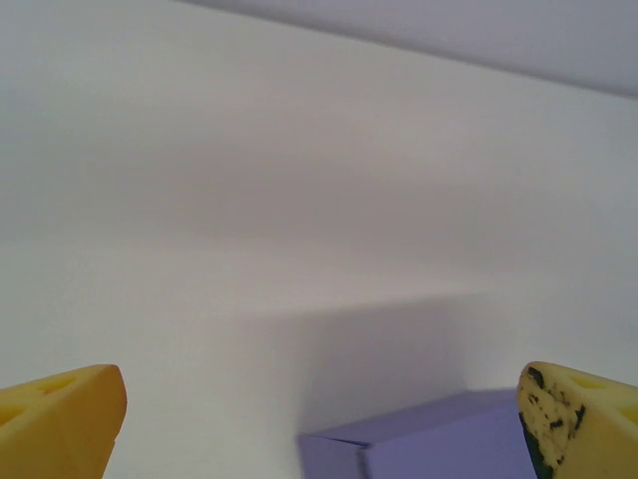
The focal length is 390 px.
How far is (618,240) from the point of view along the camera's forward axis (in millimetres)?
468

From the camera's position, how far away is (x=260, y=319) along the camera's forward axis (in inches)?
11.49

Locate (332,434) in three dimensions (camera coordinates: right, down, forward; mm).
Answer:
(11, 122, 244)

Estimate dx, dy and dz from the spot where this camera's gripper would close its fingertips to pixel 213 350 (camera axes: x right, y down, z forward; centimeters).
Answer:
(-7.3, 4.3, 18.0)

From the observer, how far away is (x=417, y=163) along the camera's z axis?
0.406 m

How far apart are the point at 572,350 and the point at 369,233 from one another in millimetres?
236

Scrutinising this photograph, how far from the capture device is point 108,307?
26.1 centimetres

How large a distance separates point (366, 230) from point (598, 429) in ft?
0.944

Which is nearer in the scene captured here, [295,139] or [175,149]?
[175,149]

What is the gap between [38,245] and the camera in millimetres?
261

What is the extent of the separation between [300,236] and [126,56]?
22.0 cm

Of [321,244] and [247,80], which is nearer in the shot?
[321,244]

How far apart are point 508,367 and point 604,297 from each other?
169 millimetres

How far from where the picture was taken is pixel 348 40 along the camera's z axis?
0.445 metres

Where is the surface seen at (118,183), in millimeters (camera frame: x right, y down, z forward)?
(-150, -43, 295)

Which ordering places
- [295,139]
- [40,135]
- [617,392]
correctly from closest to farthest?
[617,392] < [40,135] < [295,139]

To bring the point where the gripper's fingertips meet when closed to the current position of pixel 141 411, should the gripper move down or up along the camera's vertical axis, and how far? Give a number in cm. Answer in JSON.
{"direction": "down", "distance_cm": 7.4}

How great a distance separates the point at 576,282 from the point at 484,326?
5.67 inches

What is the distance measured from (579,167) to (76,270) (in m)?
0.566

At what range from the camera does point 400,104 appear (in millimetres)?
431

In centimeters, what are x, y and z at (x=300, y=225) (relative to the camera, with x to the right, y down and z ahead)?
(-1.3, -1.2, 33.3)

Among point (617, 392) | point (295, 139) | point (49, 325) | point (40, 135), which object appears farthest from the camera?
point (295, 139)

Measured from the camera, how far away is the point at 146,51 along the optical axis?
34.8 centimetres

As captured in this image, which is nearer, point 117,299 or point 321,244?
point 117,299

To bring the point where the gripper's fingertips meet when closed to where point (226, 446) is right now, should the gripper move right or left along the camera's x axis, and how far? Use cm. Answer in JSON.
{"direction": "left", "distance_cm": 6.0}

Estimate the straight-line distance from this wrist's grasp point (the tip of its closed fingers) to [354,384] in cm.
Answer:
21.9

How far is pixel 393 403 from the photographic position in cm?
30.1
